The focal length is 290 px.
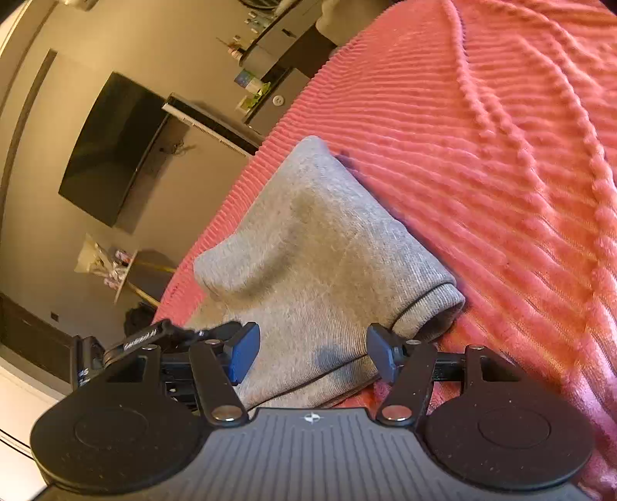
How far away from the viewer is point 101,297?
6.636 feet

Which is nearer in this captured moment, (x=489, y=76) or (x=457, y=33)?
(x=489, y=76)

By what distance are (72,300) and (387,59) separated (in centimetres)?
287.7

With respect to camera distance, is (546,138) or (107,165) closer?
(546,138)

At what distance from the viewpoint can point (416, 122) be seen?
23.2 cm

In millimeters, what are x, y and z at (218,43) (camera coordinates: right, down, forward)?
(-604, -1397, 1385)

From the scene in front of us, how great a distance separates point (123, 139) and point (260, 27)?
45.49 inches

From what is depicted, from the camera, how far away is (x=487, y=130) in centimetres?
16.1

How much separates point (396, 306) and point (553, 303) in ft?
0.253

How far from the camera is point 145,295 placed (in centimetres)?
175.3

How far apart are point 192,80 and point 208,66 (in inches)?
5.42

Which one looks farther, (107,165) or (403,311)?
(107,165)

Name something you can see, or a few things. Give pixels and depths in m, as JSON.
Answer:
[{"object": "black wall-mounted screen", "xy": [112, 150], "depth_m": 1.528}]

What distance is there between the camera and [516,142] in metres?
0.140

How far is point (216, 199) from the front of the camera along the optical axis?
77.60 inches

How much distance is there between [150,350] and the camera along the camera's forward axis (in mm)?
81

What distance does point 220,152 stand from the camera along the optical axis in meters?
1.826

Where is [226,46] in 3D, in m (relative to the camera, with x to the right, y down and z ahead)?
(-0.553, -1.375, 1.404)
